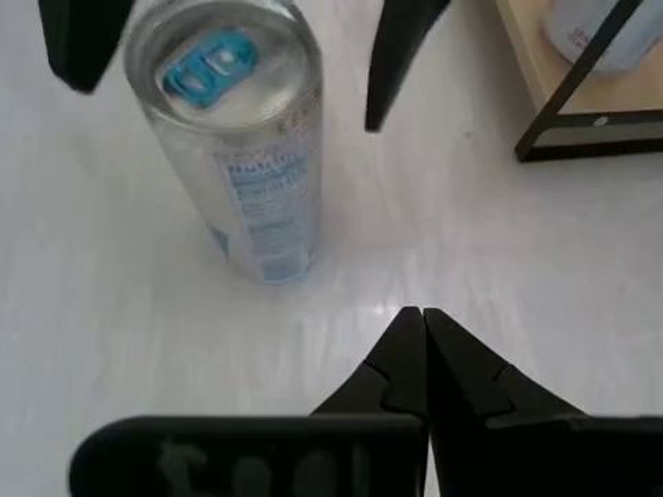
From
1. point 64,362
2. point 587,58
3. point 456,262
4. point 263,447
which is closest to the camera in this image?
point 263,447

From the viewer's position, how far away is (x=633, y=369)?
23.1 centimetres

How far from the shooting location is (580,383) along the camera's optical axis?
22.7 centimetres

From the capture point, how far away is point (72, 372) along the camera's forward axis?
0.729 feet

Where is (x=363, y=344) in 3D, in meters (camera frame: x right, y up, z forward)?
(0.017, -0.050, 0.232)

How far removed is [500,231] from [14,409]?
0.861 feet

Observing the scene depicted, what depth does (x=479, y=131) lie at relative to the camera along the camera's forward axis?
0.950 feet

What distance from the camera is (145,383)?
0.221 meters

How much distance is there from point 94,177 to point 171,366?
0.118 metres

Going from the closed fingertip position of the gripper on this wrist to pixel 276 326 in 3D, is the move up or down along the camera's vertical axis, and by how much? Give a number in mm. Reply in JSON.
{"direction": "down", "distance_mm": 21}

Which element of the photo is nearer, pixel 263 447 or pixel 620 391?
pixel 263 447

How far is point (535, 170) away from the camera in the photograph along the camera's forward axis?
280mm

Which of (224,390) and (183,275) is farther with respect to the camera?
(183,275)

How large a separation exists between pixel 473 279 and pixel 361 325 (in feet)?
0.230

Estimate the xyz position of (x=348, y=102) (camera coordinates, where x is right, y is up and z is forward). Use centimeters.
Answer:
(1.2, 9.5, 29.2)

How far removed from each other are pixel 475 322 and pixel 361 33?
21.6cm

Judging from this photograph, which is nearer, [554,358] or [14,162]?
[554,358]

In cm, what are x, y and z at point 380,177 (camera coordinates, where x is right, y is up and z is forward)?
(3.1, 4.3, 27.2)

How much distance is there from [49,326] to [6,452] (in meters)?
0.055

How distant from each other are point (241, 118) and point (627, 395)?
0.241 metres

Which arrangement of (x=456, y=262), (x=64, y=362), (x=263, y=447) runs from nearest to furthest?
1. (x=263, y=447)
2. (x=64, y=362)
3. (x=456, y=262)

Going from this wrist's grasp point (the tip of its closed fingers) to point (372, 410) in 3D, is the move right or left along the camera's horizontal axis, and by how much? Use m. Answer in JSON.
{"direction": "left", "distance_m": 0.017}

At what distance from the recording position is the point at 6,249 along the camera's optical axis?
24.5 cm

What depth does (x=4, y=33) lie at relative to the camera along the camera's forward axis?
298mm

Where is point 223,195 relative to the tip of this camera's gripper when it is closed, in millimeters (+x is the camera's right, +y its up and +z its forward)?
(-58, 37, 45)

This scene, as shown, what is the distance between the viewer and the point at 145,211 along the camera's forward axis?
10.10 inches

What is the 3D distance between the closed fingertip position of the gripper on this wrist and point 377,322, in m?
0.132
